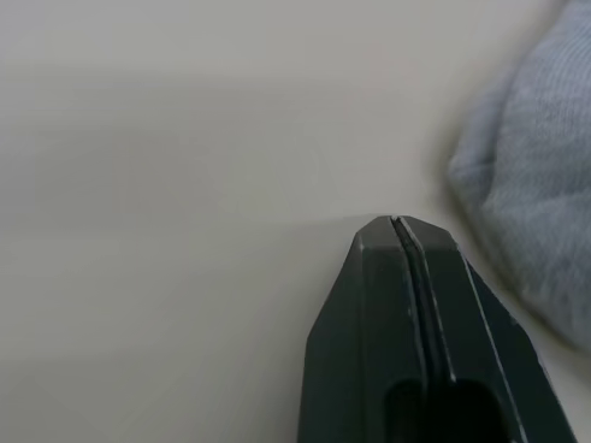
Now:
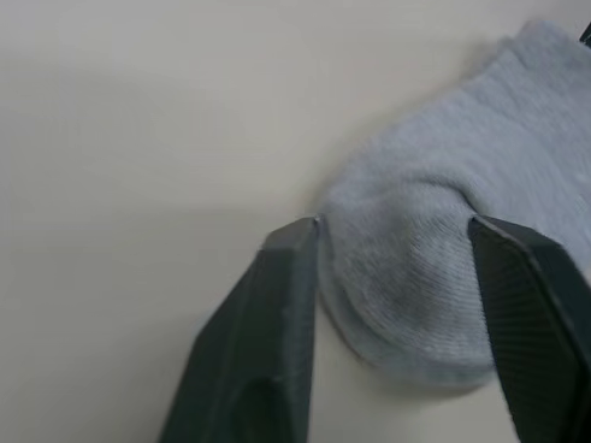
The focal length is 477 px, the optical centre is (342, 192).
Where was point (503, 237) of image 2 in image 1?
on the gripper
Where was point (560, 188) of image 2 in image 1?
out of view
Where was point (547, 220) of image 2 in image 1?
out of view
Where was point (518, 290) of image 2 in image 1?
on the gripper
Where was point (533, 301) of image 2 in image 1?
on the gripper
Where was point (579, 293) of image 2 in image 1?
on the gripper
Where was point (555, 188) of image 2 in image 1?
out of view
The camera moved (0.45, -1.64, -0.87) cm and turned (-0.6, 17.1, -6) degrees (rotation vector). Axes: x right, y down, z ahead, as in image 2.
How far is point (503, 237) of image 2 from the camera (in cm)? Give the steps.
Match in image 1: it moves with the camera, so can't triangulate
Depth by eye ≈ 8.2 cm
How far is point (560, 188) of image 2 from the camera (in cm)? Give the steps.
Match in image 1: out of view, so can't triangulate
Depth by eye ≈ 16.2 cm
